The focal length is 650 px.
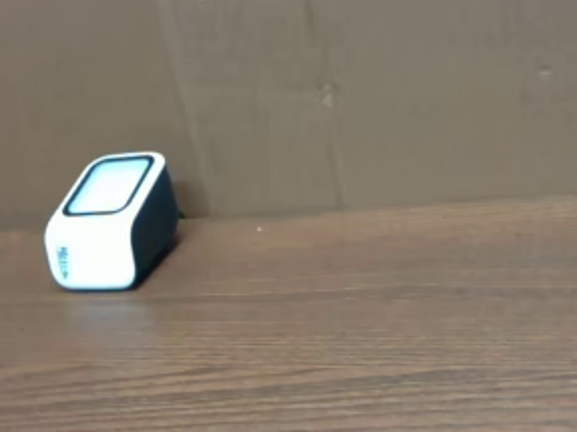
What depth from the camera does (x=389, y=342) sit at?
43.8cm

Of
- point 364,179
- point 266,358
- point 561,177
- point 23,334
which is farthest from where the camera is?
point 364,179

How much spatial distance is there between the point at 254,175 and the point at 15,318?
0.264 m

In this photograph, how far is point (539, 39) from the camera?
547mm

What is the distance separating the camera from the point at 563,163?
0.584 meters

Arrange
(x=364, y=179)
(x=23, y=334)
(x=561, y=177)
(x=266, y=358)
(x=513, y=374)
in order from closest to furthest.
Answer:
(x=513, y=374) → (x=266, y=358) → (x=23, y=334) → (x=561, y=177) → (x=364, y=179)

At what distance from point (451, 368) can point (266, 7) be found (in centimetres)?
36.9

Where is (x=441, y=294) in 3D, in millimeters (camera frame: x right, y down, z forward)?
(114, 58, 479)

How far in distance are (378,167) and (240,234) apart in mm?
151

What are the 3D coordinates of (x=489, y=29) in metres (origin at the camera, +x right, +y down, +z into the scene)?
(0.172, -0.159, 0.555)

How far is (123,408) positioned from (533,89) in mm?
423

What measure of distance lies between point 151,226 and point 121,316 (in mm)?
97

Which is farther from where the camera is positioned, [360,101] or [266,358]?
[360,101]

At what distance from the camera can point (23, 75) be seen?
0.704 metres

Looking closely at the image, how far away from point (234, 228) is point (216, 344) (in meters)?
0.211

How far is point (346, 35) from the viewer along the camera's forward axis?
23.23 inches

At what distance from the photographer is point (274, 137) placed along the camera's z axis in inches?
25.70

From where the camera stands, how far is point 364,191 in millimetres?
650

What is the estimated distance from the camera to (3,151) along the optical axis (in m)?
0.756

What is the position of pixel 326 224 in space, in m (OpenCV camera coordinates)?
(0.038, 0.008, 0.633)

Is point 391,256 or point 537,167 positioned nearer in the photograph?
point 391,256

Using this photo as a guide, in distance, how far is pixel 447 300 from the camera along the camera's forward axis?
472 millimetres

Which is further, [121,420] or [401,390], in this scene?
[121,420]
